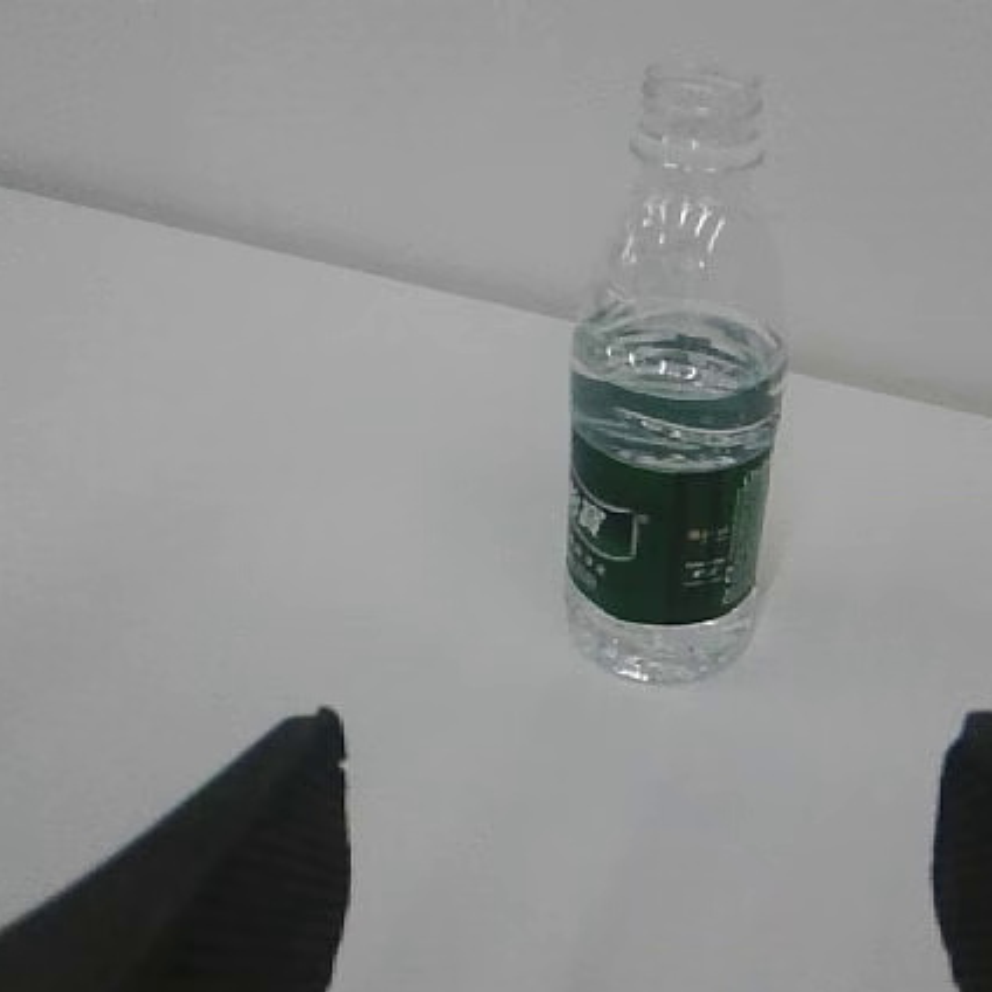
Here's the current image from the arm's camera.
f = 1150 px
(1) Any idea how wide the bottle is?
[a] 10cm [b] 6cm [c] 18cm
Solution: b
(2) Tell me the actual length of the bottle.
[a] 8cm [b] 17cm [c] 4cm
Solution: b
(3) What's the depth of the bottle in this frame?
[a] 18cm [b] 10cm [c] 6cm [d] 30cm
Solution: d
